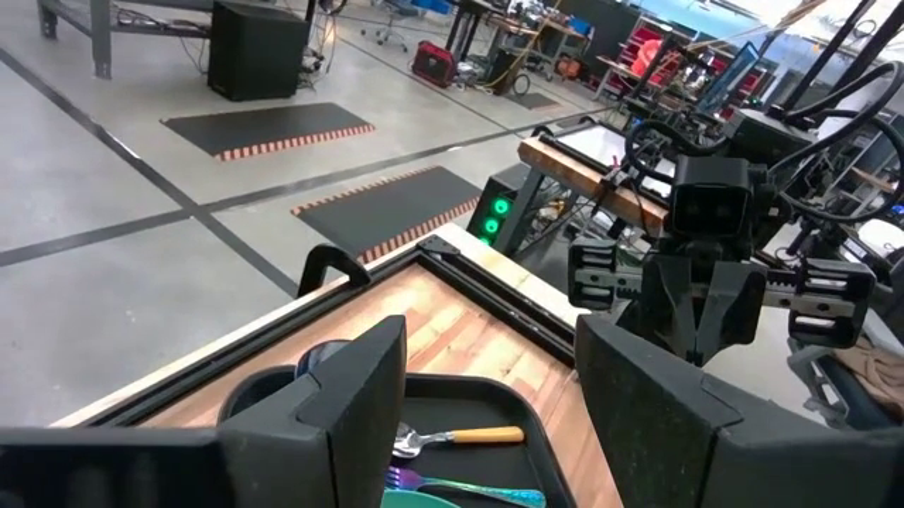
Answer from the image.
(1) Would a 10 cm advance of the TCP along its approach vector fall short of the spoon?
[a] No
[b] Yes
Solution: b
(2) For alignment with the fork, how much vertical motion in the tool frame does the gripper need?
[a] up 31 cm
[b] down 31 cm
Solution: b
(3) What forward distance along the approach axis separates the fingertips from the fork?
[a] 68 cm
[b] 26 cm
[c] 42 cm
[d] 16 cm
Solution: b
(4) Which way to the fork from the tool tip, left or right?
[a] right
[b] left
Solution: b
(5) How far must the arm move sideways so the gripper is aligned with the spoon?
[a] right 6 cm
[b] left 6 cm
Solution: b
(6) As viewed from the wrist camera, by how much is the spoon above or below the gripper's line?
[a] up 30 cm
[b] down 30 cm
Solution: b
